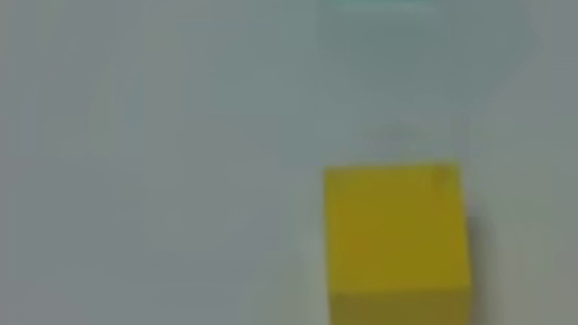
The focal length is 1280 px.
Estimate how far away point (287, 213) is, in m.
0.40
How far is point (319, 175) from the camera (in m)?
0.41
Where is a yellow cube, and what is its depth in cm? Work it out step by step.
Pixel: (398, 251)
Endpoints: (328, 260), (470, 253)
Apparent span = √((470 - 328)² + (260 - 253)²) = 142 px
True span ≈ 3.9 cm
Depth = focal length · true span / apparent span = 1280 · 3.9 / 142 = 35.2 cm
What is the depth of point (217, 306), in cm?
38.4
